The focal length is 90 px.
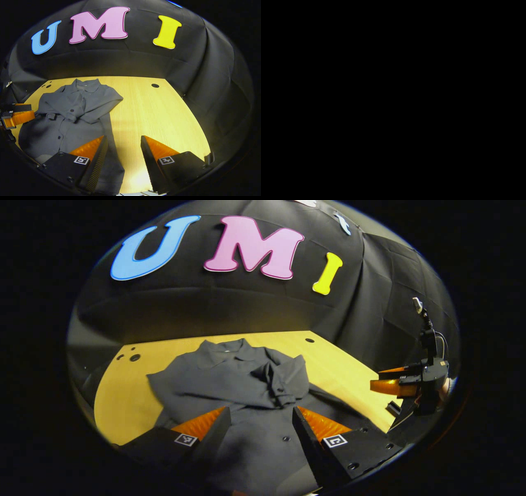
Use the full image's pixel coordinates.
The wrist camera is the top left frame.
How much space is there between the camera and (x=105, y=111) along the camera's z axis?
32.3 cm

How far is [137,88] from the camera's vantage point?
0.529 meters

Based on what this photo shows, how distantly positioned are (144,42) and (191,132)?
58.9 centimetres

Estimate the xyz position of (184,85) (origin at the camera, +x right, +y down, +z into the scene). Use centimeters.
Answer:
(46.9, -12.9, 64.9)

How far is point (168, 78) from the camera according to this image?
68.0 centimetres

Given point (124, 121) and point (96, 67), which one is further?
point (96, 67)

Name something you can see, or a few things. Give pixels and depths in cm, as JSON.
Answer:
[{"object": "worktop", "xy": [155, 114], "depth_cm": 35.5}]

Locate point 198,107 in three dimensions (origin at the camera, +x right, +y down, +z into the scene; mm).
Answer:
(550, 84, 545)

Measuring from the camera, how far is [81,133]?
0.774 feet

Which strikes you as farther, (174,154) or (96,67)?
(96,67)

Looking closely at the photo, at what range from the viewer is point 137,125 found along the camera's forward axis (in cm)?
29.9

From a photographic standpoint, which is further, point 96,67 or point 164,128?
point 96,67

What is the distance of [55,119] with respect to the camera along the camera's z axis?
25.2 centimetres

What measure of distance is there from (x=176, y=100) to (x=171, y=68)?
32.1cm

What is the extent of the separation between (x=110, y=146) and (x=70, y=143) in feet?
0.439

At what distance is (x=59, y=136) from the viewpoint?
20.0cm

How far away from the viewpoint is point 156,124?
0.311 metres

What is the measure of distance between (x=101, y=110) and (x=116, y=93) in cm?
15.0
